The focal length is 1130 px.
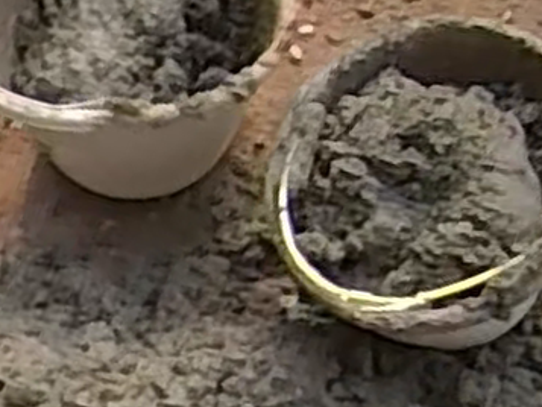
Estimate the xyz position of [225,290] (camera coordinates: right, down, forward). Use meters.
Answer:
(-0.041, 0.078, 1.029)

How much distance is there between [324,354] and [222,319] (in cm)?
9.6

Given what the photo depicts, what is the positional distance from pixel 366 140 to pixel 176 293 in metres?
0.234

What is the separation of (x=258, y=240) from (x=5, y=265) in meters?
0.235

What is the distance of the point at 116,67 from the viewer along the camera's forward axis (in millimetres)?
985

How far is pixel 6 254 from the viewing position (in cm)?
105.3

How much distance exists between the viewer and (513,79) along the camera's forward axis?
95.5 cm

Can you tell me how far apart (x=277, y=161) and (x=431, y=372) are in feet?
0.714

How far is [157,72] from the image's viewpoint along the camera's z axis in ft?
3.246

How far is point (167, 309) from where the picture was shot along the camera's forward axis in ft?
3.255

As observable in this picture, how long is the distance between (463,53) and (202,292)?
1.025 ft

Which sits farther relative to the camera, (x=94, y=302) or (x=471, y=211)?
(x=94, y=302)

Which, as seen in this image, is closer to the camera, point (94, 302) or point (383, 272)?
point (383, 272)

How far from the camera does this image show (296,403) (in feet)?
3.009

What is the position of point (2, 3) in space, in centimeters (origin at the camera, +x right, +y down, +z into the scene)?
(-24.6, -18.3, 102.8)

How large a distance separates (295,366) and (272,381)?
2.5cm

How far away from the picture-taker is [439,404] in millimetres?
919

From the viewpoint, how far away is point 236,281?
41.22 inches

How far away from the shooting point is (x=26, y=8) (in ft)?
3.387

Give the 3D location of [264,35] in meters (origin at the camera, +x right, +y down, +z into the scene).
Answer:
(-0.005, -0.145, 0.971)
